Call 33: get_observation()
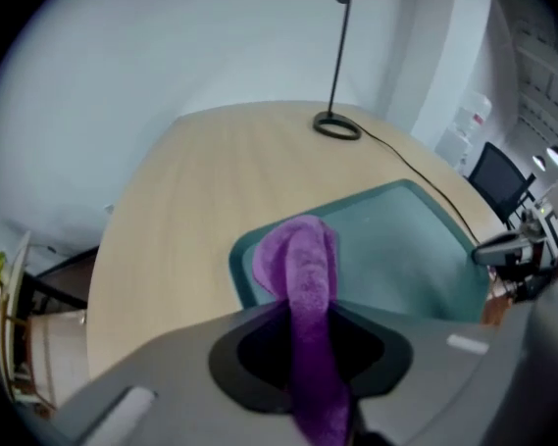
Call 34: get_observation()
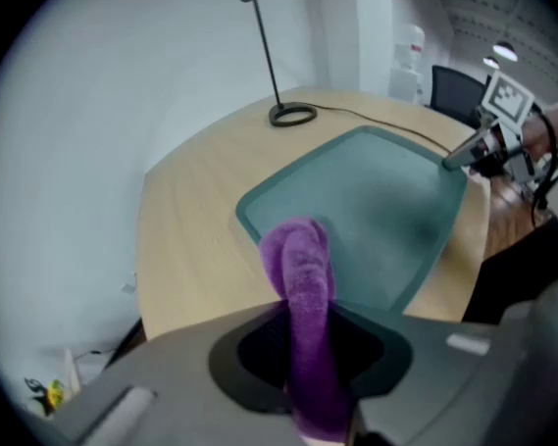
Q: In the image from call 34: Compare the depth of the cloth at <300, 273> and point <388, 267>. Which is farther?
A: Point <388, 267>
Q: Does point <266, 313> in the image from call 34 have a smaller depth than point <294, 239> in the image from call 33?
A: Yes
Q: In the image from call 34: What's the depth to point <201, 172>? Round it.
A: 32 cm
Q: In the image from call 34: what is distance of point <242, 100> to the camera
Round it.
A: 56 cm
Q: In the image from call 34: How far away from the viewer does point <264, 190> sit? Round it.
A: 23 cm
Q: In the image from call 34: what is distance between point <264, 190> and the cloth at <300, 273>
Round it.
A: 16 cm
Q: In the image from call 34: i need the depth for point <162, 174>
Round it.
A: 40 cm
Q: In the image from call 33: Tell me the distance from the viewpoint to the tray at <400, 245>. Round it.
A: 16 cm
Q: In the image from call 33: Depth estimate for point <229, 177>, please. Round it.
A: 22 cm
